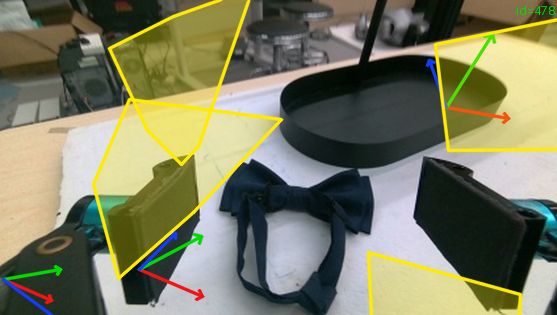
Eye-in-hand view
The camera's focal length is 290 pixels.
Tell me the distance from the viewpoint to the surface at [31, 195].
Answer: roughly 26.0 cm
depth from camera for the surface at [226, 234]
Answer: roughly 21.4 cm
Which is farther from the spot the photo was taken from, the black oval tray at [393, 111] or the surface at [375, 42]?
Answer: the surface at [375, 42]
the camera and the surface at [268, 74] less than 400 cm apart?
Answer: yes
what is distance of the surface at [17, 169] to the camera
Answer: roughly 29.1 cm
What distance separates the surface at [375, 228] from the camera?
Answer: roughly 21.9 cm
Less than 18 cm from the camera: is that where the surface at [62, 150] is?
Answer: no
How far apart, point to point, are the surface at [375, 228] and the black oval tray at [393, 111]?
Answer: roughly 19.0 cm
